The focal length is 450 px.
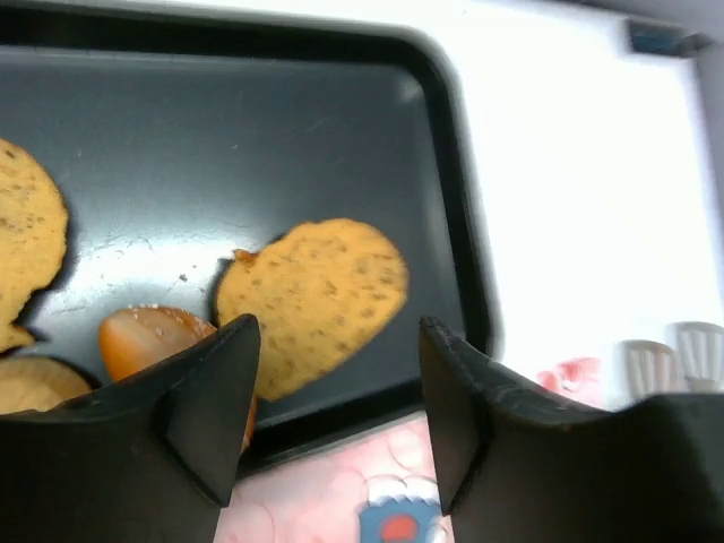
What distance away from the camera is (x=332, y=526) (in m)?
0.255

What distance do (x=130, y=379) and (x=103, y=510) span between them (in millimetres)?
31

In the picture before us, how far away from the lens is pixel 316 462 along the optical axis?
0.254 m

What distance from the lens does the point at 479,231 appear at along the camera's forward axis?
0.290 m

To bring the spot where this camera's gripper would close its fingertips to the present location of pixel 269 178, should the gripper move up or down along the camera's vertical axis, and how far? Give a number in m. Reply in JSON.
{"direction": "up", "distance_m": 0.072}

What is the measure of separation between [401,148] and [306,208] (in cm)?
8.1

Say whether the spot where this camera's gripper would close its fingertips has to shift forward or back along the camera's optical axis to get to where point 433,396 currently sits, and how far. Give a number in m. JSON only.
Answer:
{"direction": "back", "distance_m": 0.030}

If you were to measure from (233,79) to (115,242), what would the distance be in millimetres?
110

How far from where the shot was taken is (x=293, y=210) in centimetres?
25.7

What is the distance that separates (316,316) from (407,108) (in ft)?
0.519

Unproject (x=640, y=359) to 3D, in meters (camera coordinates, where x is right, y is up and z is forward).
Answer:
(0.256, -0.074, 0.392)

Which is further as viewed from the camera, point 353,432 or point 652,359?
point 652,359

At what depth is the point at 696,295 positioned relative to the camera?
43.7 cm

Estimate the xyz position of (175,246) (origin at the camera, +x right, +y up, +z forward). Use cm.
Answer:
(-9.1, 1.5, 22.8)

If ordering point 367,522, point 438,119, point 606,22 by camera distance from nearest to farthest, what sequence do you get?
point 367,522 < point 438,119 < point 606,22

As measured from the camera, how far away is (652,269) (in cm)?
40.8

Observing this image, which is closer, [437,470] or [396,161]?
[437,470]

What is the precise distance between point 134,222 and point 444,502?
192mm

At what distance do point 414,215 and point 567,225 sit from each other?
150mm

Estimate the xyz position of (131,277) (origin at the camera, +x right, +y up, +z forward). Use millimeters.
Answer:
(-109, -1, 218)

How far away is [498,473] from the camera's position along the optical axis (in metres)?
0.067

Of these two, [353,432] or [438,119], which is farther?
[438,119]

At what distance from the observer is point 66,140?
0.689 ft

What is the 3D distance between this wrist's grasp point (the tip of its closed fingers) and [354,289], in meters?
0.097

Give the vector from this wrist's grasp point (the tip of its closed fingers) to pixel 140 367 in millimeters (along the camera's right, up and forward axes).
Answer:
(-79, -20, 26)

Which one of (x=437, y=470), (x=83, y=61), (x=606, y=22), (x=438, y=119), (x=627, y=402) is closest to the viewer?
(x=437, y=470)

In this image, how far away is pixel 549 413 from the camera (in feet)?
0.227
